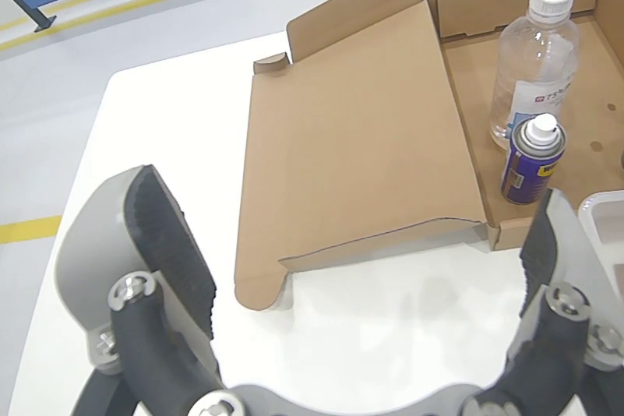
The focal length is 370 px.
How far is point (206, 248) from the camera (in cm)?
43.3
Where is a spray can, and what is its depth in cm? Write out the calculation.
Position in the image: (536, 138)
Edges: (509, 154), (556, 163)
Size in the image = sqrt((556 - 509)^2 + (163 - 154)^2) = 48 px
True size: about 3.8 cm
Depth = focal length * true size / size in the image = 370 * 3.8 / 48 = 29.3 cm
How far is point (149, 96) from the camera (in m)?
0.59
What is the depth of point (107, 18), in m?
2.37
